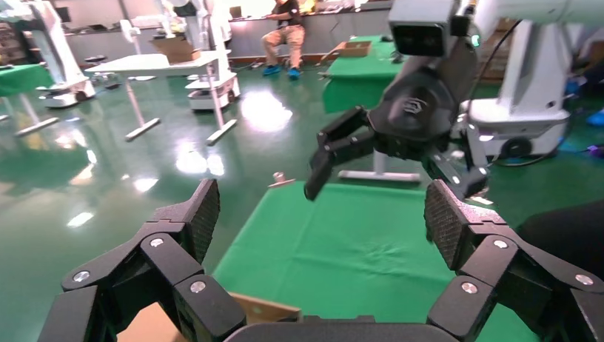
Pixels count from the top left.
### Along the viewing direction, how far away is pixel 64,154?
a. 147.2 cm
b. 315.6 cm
b. 315.6 cm

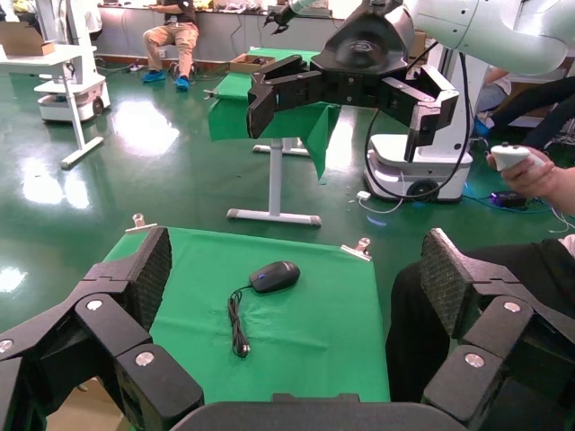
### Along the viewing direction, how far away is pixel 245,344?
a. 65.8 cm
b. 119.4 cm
a. 65.8 cm

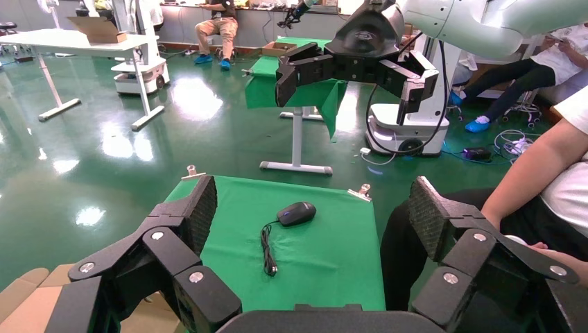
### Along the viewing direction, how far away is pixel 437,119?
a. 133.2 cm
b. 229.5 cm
b. 229.5 cm

